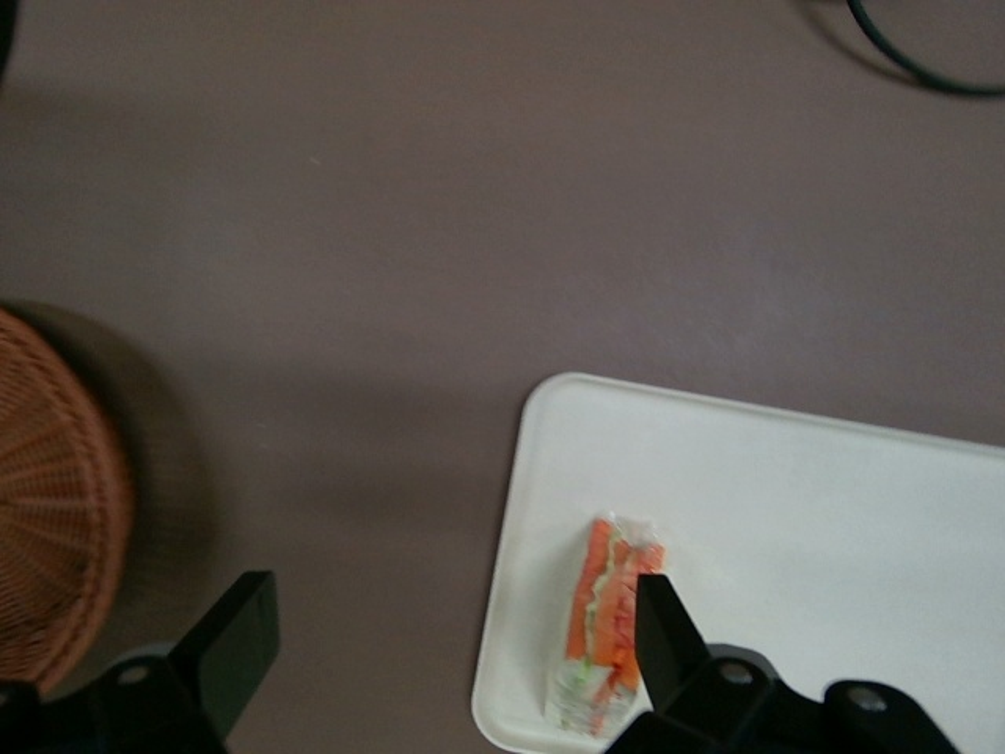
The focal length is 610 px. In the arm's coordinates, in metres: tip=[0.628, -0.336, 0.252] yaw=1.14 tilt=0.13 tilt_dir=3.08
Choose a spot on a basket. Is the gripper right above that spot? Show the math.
Basket: at (55, 503)
Where the gripper would land: (505, 447)
Offset right in the image ≈ -0.307 m
Offset up in the image ≈ -0.034 m
Image right, in the arm's axes = (cos(yaw), sin(yaw)) = (cos(1.14), sin(1.14)) = (0.418, 0.909)
Image up, in the arm's axes = (-sin(yaw), cos(yaw)) = (-0.909, 0.418)
Move = offset right × image right + offset up × image up = -0.307 × (0.418, 0.909) + (-0.034) × (-0.909, 0.418) = (-0.097, -0.293) m
New position = tip + move = (0.628, -0.336) + (-0.097, -0.293) = (0.531, -0.629) m
Distance to move = √((-0.097)² + (-0.293)²) = 0.309 m
Lined up (within 0.02 m)? 0.309 ≥ 0.02, so no
